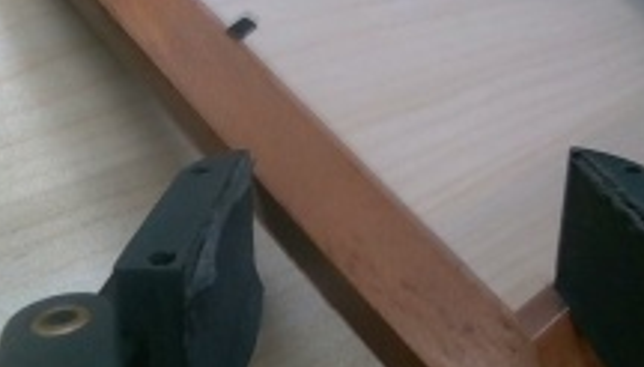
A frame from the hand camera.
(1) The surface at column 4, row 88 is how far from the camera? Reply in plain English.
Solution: Measured from the camera, the surface at column 4, row 88 is 14.2 cm away.
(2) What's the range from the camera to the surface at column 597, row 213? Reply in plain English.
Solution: The surface at column 597, row 213 lies at roughly 8.5 cm from the camera.
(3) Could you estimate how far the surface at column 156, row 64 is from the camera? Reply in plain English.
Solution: The estimated depth of the surface at column 156, row 64 from the camera is 10.7 cm.
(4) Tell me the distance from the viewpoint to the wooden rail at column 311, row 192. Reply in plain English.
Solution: The distance between the lens and the wooden rail at column 311, row 192 is 9.5 cm.
